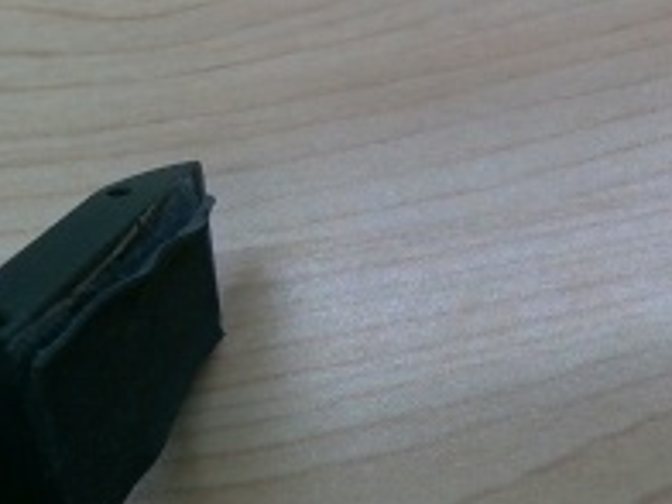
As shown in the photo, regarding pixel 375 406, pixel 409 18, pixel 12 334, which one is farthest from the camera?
pixel 409 18

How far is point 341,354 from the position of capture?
0.337 ft

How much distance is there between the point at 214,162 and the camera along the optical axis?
0.12 metres

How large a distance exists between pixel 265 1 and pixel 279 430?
70 millimetres

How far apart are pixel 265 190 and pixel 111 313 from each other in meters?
0.04

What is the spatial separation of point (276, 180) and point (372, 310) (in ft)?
0.08

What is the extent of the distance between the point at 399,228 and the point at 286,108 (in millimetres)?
27

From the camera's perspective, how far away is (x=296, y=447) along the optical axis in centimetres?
9.9

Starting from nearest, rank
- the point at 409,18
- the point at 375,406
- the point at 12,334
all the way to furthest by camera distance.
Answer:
the point at 12,334, the point at 375,406, the point at 409,18

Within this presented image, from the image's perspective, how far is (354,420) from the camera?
0.326 feet

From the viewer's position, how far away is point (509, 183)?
10.7 centimetres

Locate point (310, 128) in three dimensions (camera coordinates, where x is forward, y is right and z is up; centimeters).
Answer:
(11.6, -0.4, 1.9)

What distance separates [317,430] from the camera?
10.0 centimetres

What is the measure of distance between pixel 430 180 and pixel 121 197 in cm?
4.4

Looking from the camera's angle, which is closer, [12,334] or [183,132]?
[12,334]

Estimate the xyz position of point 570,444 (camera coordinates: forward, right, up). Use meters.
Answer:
(0.093, 0.030, -0.024)

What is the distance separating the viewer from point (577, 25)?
0.375 feet

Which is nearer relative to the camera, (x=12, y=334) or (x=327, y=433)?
(x=12, y=334)

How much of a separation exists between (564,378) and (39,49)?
99 millimetres

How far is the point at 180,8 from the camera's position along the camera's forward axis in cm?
12.8

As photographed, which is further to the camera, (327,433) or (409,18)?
(409,18)

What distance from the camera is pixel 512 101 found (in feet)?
0.36

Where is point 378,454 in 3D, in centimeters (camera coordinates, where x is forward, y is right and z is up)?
(9.7, 0.6, -2.5)
